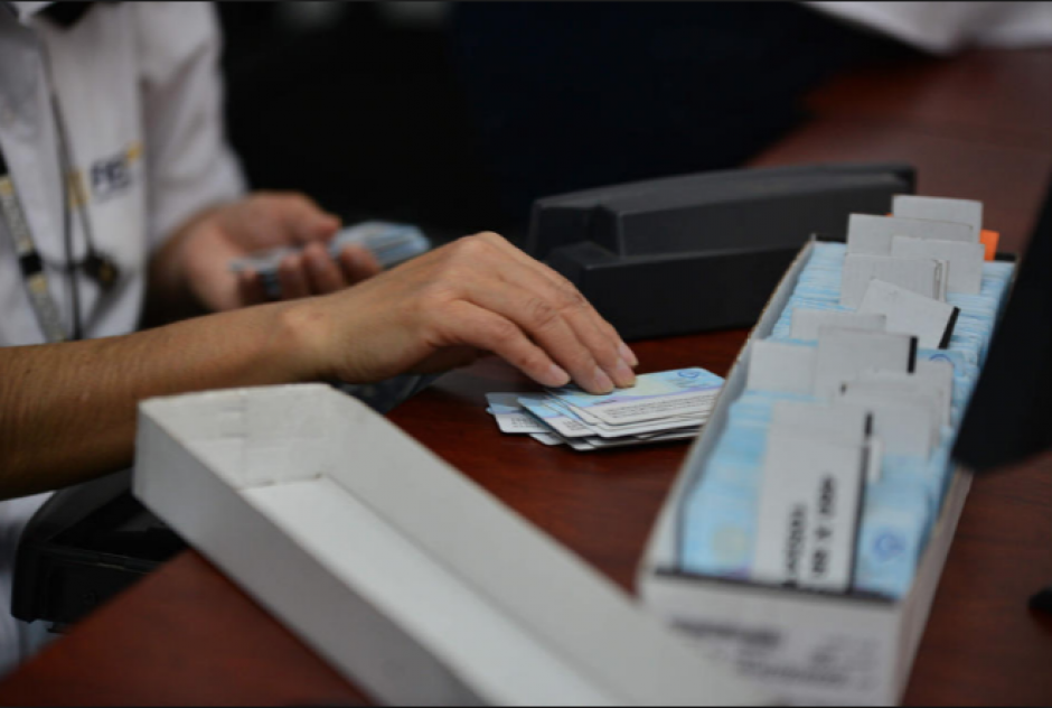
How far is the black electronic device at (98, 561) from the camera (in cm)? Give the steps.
Edges: (11, 613), (154, 515)
Real size ≈ 8.0 cm
Size in the image = sqrt((154 - 11)^2 + (613 - 515)^2) = 173 px
Focal length ≈ 2680 px
Depth = focal length * real size / size in the image = 2680 * 8.0 / 173 = 123.9 cm
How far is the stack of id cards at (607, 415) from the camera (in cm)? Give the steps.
Edges: (488, 411), (724, 379)
Real size ≈ 10.9 cm
Size in the image = sqrt((724 - 488)^2 + (411 - 379)^2) = 238 px
Depth = focal length * real size / size in the image = 2680 * 10.9 / 238 = 122.7 cm
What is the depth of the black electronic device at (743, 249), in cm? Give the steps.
Edges: (527, 237), (912, 191)
Real size ≈ 20.0 cm
Size in the image = sqrt((912 - 527)^2 + (237 - 191)^2) = 388 px
Depth = focal length * real size / size in the image = 2680 * 20.0 / 388 = 138.1 cm
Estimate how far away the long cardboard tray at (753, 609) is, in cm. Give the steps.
Edges: (823, 243), (645, 602)
Real size ≈ 14.9 cm
Size in the image = sqrt((823 - 645)^2 + (602 - 243)^2) = 401 px
Depth = focal length * real size / size in the image = 2680 * 14.9 / 401 = 99.6 cm
